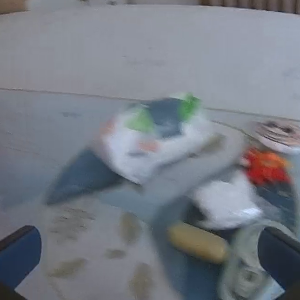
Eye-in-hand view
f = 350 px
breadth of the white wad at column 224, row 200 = 0.051 meters.
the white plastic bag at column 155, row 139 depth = 0.332 meters.
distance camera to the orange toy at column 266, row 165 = 0.313 meters.
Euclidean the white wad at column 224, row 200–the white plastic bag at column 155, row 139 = 0.090 meters.
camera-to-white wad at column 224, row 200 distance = 0.289 meters.
